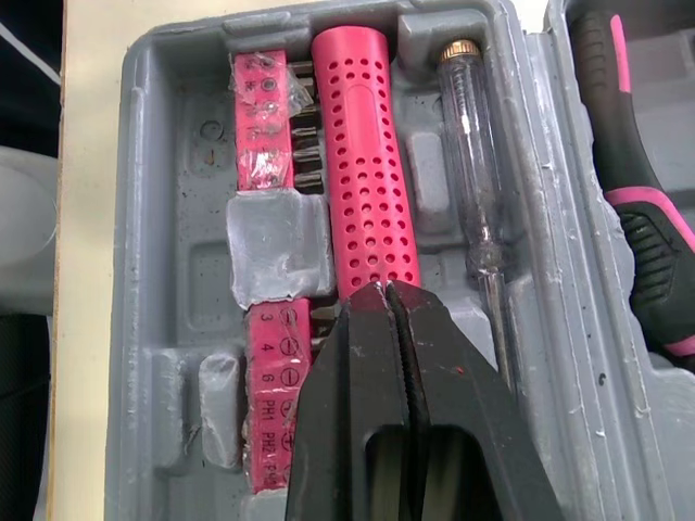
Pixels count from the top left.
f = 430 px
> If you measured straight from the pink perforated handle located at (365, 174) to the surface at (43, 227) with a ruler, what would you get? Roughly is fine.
0.21m
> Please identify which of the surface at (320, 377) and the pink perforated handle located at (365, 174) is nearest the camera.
the surface at (320, 377)
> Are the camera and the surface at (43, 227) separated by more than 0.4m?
no
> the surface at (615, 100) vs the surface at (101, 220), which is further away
the surface at (101, 220)
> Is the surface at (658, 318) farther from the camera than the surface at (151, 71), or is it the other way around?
the surface at (151, 71)
